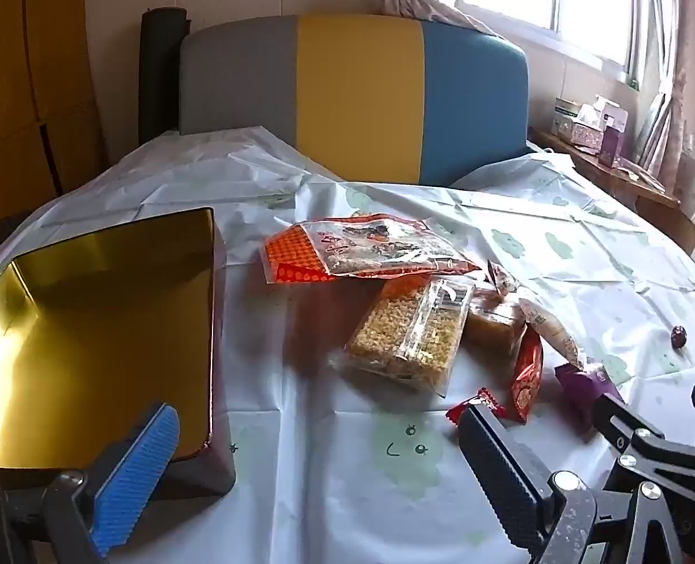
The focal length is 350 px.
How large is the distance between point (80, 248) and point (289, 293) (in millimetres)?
249

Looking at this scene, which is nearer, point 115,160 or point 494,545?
point 494,545

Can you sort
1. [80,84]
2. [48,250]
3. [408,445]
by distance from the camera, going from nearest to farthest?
[408,445] → [48,250] → [80,84]

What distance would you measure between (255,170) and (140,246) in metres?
0.30

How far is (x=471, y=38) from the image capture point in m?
0.85

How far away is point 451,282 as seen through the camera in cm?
27.9

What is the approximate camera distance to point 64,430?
0.595 feet

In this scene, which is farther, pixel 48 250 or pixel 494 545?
pixel 48 250

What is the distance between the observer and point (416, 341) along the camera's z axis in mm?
237

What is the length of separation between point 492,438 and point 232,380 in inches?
7.59

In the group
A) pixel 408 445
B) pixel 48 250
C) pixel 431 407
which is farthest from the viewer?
pixel 48 250

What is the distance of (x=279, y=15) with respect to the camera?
960 mm

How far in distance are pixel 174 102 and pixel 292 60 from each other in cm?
42.1

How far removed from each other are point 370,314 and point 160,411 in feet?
0.62

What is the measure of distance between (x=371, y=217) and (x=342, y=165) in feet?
2.21

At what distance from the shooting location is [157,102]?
935 mm

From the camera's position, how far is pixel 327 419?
0.698 ft

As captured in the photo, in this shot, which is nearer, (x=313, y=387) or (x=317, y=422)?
(x=317, y=422)

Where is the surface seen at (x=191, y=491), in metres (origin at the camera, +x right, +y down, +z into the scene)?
(-0.083, 0.114, 0.151)

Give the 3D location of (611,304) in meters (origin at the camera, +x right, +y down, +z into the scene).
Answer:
(0.334, 0.021, 0.345)

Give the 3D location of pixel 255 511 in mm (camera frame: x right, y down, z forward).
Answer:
(-48, 127, 158)

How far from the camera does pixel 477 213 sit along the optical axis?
48.2cm

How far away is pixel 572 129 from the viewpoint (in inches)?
39.82
